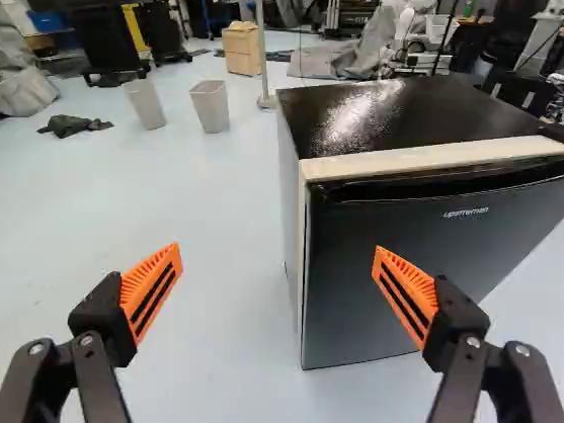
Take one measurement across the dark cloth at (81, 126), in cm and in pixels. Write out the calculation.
True span ≈ 64.7 cm
Edges: (44, 126), (111, 126)
Span in pixels = 111 - 44 = 67 px
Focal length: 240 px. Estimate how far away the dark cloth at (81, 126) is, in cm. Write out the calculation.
Depth = focal length * true span / span in pixels = 240 * 64.7 / 67 = 231.8 cm
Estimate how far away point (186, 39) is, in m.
6.233
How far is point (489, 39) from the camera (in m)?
2.013
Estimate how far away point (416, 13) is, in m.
2.052
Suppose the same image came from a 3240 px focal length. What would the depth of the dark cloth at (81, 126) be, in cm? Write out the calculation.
Depth = focal length * true span / span in pixels = 3240 * 64.7 / 67 = 3128.8 cm
